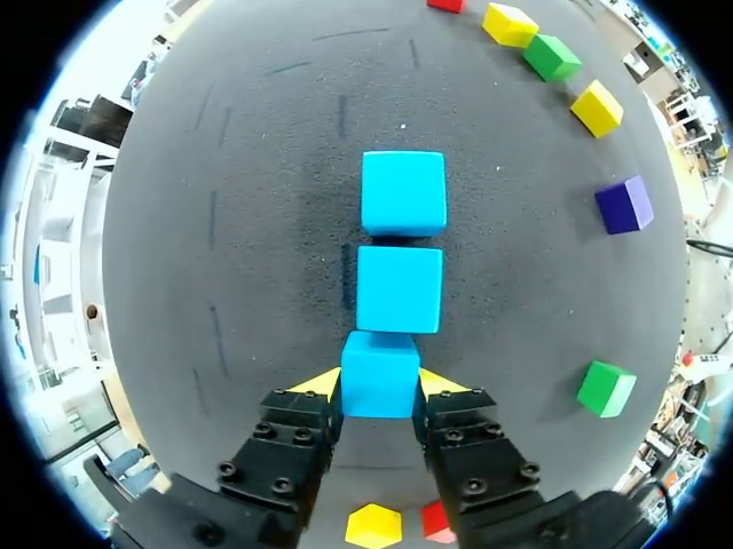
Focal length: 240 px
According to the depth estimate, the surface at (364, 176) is 3.2 inches from the camera.
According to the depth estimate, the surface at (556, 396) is 4.3 inches from the camera.
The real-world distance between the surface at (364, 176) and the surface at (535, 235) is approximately 3.6 inches.
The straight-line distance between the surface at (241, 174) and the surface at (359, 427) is 6.4 inches.
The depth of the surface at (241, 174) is 4.6 inches.
